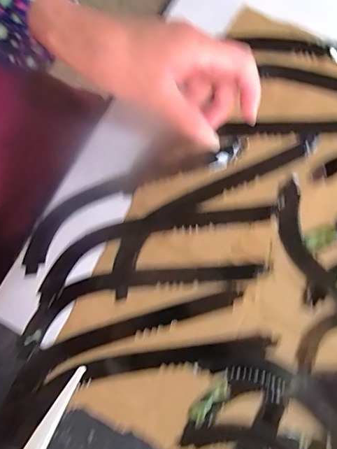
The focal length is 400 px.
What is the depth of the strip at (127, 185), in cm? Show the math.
Opposite edges: (21, 264), (241, 140)
Actual span ≈ 21.8 cm
Span in the image = √((241 − 21)² + (264 − 140)²) = 253 px
Depth = focal length × actual span ÷ span in the image = 400 × 21.8 ÷ 253 = 34.5 cm
